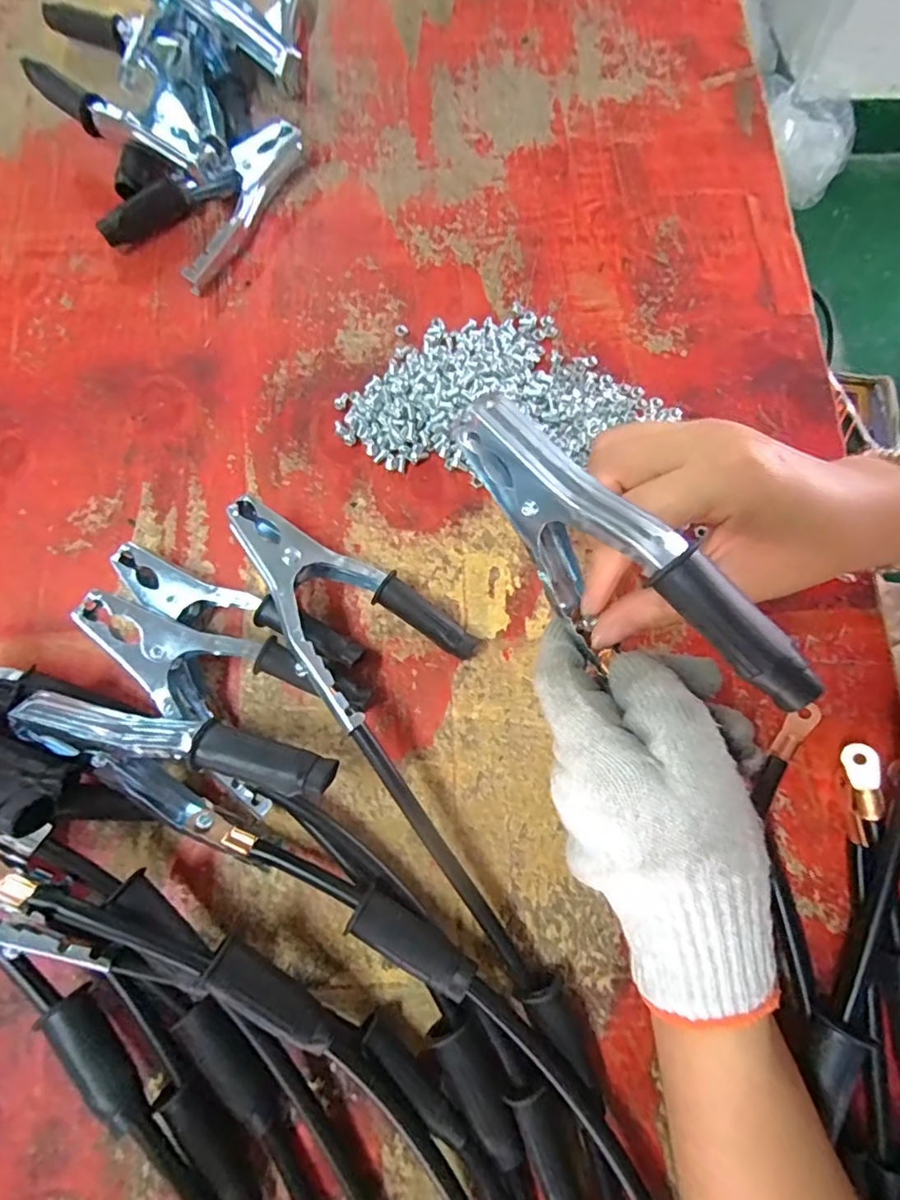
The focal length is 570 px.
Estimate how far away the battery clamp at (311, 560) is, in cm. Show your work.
Edge pixels: (227, 508), (361, 724)
Real size ≈ 13.7 cm
Apparent size = sqrt((361 - 227)^2 + (724 - 508)^2) = 254 px
Depth = focal length * real size / apparent size = 570 * 13.7 / 254 = 30.7 cm
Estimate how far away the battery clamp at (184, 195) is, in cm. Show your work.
Edge pixels: (119, 247), (283, 120)
Real size ≈ 14.1 cm
Apparent size = sqrt((283 - 119)^2 + (247 - 120)^2) = 207 px
Depth = focal length * real size / apparent size = 570 * 14.1 / 207 = 38.8 cm
